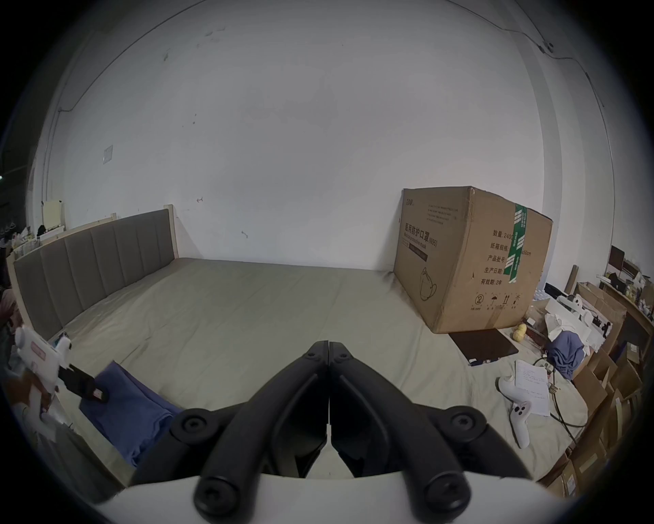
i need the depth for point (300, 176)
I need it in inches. 39.7
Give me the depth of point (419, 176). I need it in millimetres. 979
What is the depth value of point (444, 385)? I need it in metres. 0.371
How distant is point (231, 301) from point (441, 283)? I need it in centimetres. 78.4
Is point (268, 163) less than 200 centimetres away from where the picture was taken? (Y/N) Y.
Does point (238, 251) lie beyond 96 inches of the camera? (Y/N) N.
